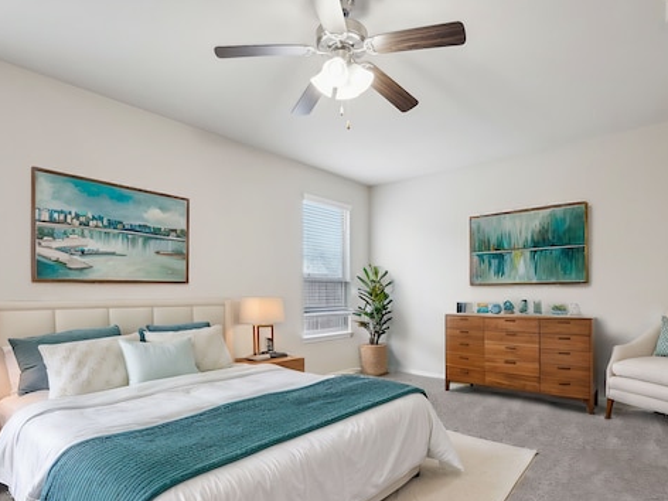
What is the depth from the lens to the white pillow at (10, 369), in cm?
272.2
